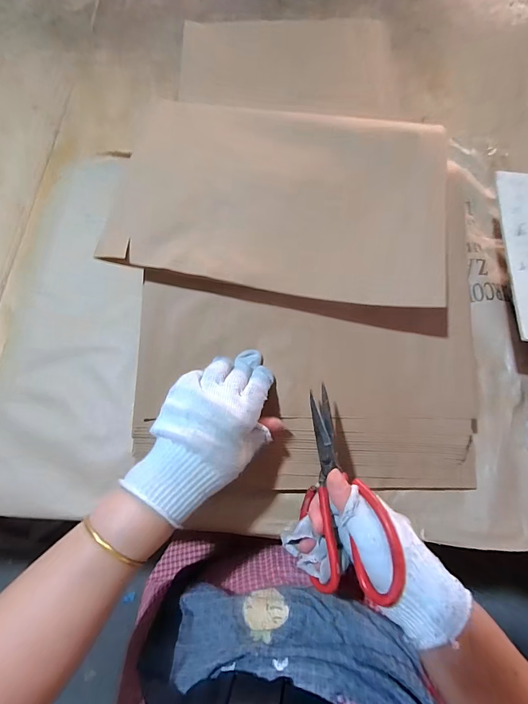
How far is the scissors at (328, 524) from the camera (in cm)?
31.1
